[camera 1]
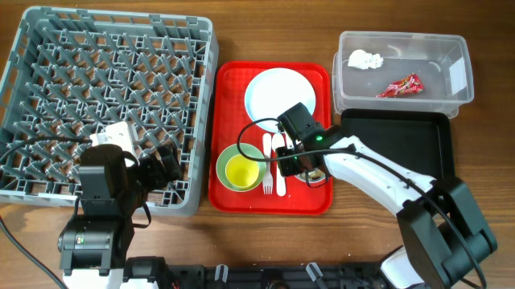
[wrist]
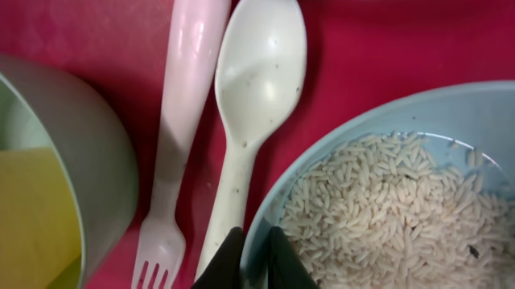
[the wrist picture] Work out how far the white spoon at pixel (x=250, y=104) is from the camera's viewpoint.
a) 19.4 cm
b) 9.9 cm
b) 9.9 cm

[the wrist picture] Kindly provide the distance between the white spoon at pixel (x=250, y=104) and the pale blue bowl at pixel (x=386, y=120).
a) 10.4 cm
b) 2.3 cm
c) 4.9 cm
c) 4.9 cm

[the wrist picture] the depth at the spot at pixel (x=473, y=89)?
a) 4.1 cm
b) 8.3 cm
b) 8.3 cm

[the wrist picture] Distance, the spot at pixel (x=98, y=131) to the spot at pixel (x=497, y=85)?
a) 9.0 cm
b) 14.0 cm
b) 14.0 cm

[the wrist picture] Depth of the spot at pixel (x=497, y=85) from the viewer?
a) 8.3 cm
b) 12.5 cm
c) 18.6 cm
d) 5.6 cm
a) 8.3 cm

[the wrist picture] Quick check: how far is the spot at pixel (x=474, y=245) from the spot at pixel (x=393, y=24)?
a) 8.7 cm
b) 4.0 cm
a) 8.7 cm

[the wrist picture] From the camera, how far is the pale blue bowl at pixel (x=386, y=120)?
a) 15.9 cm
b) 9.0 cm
b) 9.0 cm

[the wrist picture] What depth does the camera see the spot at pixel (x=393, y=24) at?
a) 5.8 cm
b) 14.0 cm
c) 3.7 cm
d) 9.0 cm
d) 9.0 cm

